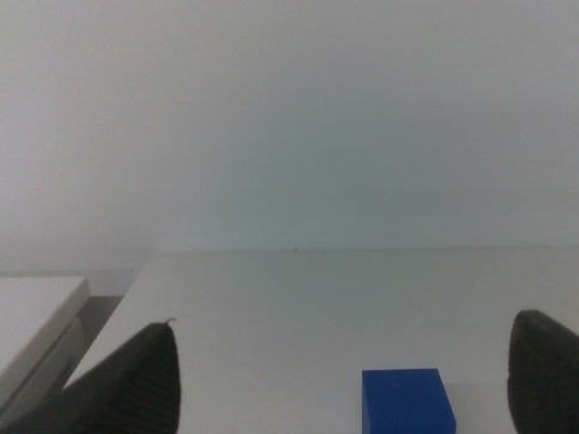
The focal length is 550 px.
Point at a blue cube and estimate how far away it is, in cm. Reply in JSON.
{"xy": [408, 402], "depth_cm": 33.5}
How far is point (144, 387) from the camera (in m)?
0.100
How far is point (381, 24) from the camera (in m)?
0.559
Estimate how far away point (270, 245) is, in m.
0.654
